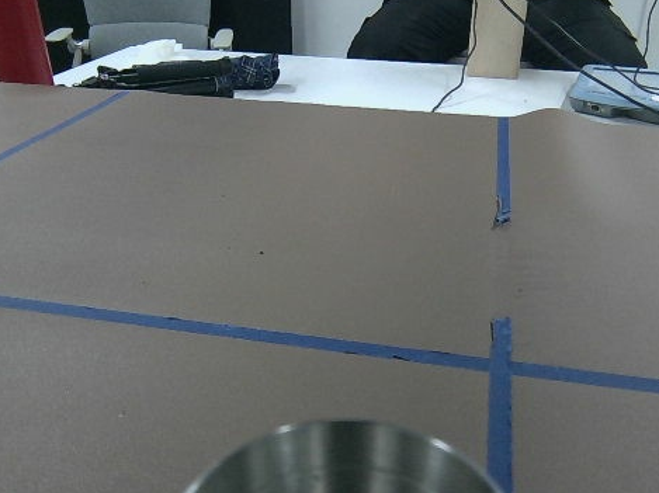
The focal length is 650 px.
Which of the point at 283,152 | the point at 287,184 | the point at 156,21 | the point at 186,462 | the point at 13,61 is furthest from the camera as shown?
the point at 156,21

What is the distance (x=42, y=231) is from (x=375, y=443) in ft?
1.230

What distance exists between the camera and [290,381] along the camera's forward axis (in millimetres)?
295

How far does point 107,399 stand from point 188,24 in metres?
2.228

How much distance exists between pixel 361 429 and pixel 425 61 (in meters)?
1.391

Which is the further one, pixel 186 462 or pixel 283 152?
pixel 283 152

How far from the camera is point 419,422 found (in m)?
0.271

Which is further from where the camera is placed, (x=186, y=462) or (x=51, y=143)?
(x=51, y=143)

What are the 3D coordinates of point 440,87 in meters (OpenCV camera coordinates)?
(0.194, -0.276, 1.147)

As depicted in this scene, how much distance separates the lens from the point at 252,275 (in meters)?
0.379

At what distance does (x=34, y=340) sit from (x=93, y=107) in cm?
41.0

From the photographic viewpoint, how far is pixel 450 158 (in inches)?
21.65

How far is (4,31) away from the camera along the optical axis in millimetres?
762

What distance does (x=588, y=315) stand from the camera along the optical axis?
0.340m

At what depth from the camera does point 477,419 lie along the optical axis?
271mm

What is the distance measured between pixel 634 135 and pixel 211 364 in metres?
0.475

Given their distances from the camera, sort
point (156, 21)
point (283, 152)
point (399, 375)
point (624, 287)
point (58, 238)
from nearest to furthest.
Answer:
point (399, 375), point (624, 287), point (58, 238), point (283, 152), point (156, 21)

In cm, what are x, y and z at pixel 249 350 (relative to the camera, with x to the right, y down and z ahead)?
(-3.9, 5.0, 31.6)

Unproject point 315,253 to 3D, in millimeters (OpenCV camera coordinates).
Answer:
(-9, 4, 402)

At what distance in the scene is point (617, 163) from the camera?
0.534 metres

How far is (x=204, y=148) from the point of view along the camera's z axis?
572mm

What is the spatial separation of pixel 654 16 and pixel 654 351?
232.1cm

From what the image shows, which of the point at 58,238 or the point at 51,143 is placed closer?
the point at 58,238
